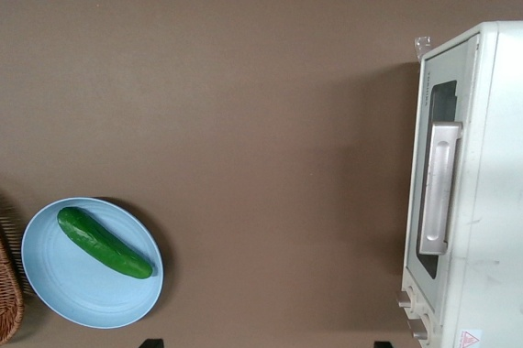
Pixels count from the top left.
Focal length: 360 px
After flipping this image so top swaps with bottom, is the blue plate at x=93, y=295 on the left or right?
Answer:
left
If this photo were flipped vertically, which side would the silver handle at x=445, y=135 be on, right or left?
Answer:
right
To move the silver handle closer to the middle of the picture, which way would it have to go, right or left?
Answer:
left
